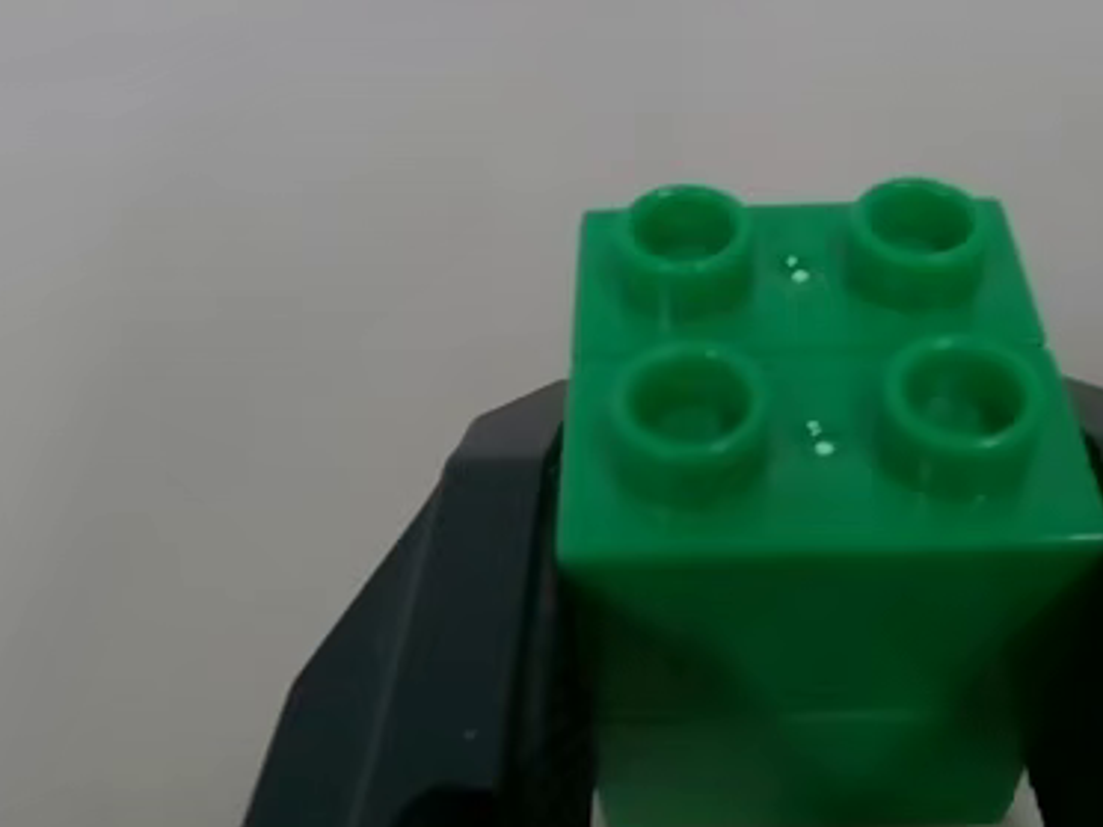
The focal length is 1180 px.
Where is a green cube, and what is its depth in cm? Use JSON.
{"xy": [831, 499], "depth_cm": 6.8}
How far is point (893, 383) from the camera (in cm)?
7.0
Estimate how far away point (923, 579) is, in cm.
6.7
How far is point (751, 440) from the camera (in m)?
0.07
